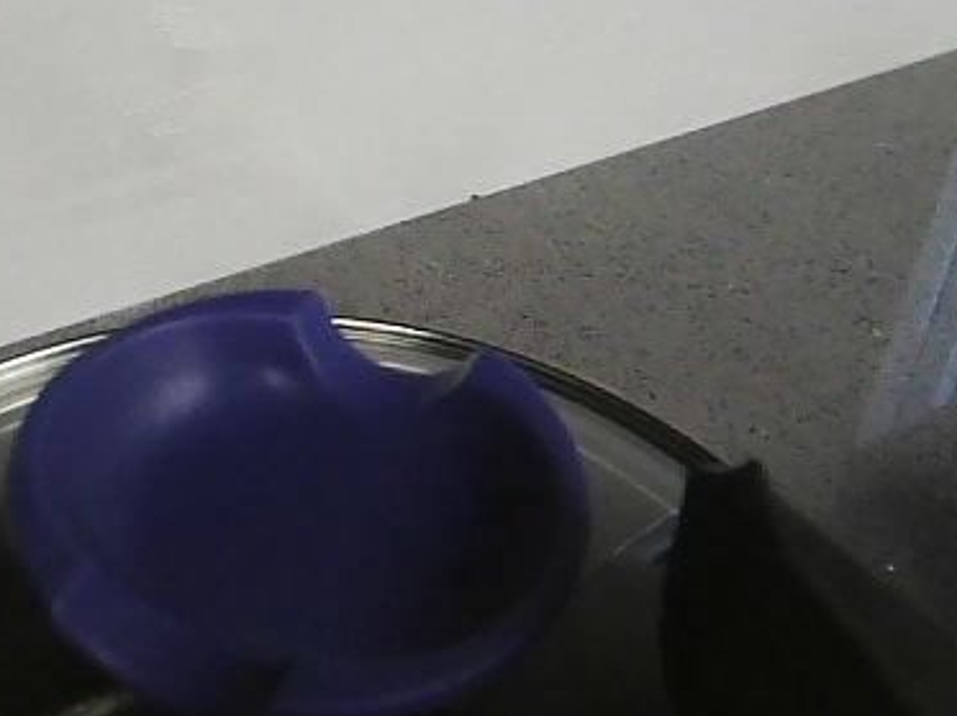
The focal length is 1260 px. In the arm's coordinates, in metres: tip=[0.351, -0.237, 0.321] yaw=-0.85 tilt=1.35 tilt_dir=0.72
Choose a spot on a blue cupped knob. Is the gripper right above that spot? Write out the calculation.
Blue cupped knob: pixel (301, 506)
Spot straight below the gripper: (328, 643)
Offset right in the image ≈ -0.003 m
Offset up in the image ≈ 0.018 m
Image right, in the arm's axes = (cos(yaw), sin(yaw)) = (cos(-0.85), sin(-0.85)) = (0.660, -0.751)
Image up, in the arm's axes = (-sin(yaw), cos(yaw)) = (0.751, 0.660)
Move = offset right · image right + offset up · image up = -0.003 · (0.660, -0.751) + 0.018 · (0.751, 0.660) = (0.012, 0.014) m
Goal = tip + move = (0.351, -0.237) + (0.012, 0.014) = (0.363, -0.223) m
Distance to move = √(0.012² + 0.014²) = 0.018 m
Lined up (within 0.02 m)? 0.018 < 0.02, so yes
